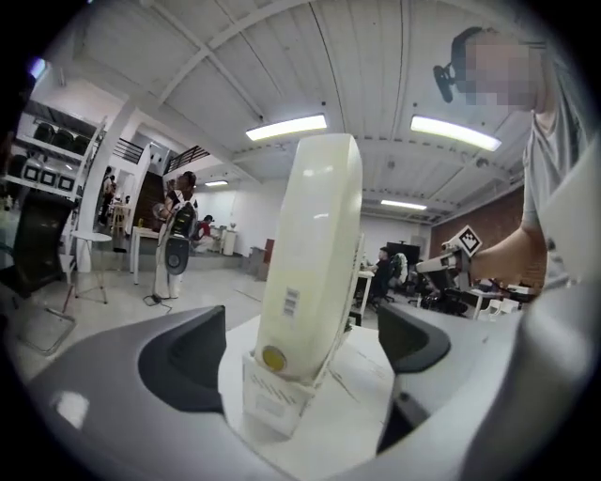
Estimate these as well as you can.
lens-to-spot at pixel column 307, row 120 distance (m) ... 1.39
the spot at pixel column 223, row 155 depth (from camera) (m) ... 2.72
depth of the spot at pixel column 220, row 174 (m) ... 3.83
lens-to-spot at pixel column 203, row 163 distance (m) ... 3.35
depth to the spot at pixel column 424, row 254 (m) ... 3.93
spatial distance the spot at pixel column 220, row 174 to the spot at pixel column 346, row 364 (m) ... 5.03
the spot at pixel column 346, row 364 depth estimate (m) ... 0.26
lens-to-spot at pixel column 254, row 286 distance (m) ... 2.68
